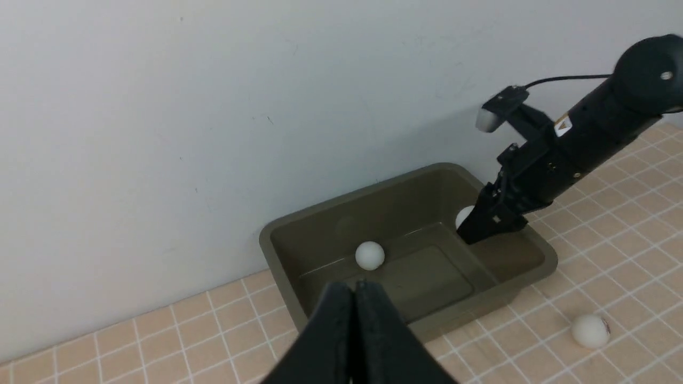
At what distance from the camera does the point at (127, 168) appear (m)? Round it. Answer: 0.50 m
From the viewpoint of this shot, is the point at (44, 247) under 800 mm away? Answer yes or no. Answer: Yes
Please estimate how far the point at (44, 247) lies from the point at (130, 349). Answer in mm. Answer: 167 mm
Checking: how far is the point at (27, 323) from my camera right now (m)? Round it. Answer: 0.58 m
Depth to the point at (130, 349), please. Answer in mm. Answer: 601 mm
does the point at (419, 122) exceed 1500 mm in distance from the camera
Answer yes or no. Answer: No
